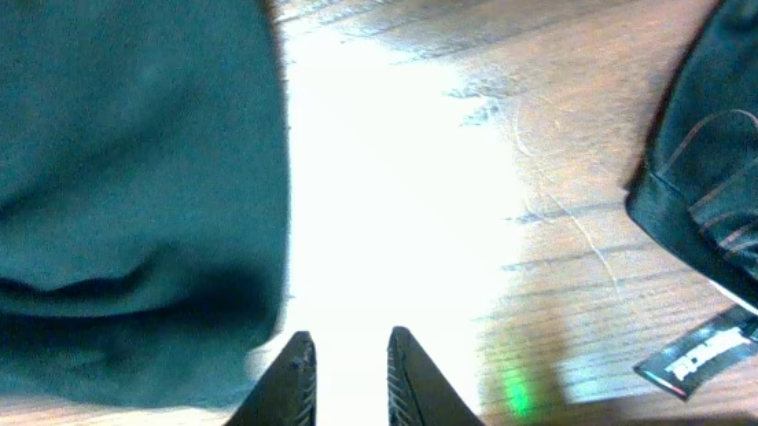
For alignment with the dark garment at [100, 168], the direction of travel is left.
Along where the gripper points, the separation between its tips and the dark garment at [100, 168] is 3 inches.
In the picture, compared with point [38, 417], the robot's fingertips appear higher.
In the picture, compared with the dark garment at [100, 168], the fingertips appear lower.
